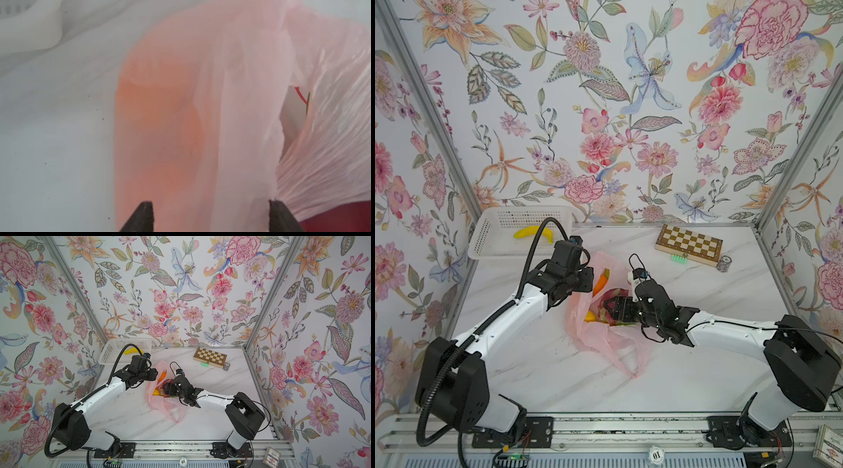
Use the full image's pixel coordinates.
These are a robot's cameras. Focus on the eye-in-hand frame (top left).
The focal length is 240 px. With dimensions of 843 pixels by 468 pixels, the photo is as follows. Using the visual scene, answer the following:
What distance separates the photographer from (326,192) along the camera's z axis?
14.2 centimetres

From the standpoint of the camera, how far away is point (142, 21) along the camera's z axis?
28.2cm

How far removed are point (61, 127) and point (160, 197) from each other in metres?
0.120

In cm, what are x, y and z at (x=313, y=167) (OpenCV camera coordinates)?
(7.6, 2.8, 13.9)

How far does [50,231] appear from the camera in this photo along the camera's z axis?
0.819ft

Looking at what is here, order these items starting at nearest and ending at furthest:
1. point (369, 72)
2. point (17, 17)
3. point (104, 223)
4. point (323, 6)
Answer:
point (369, 72) < point (17, 17) < point (104, 223) < point (323, 6)

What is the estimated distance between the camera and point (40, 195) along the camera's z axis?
253 mm

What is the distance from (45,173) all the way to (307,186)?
236mm

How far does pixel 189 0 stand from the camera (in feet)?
0.951

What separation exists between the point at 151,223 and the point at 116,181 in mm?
168

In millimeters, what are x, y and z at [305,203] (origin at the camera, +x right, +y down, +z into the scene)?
(73, 48, 144)

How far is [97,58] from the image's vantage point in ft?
0.895

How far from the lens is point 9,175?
9.98 inches

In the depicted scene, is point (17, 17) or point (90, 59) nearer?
point (17, 17)

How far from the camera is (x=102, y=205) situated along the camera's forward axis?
255 mm

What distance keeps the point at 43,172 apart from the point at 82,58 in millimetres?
112

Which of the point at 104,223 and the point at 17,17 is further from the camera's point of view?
the point at 104,223

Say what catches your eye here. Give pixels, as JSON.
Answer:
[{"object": "plastic bag", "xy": [198, 79]}]
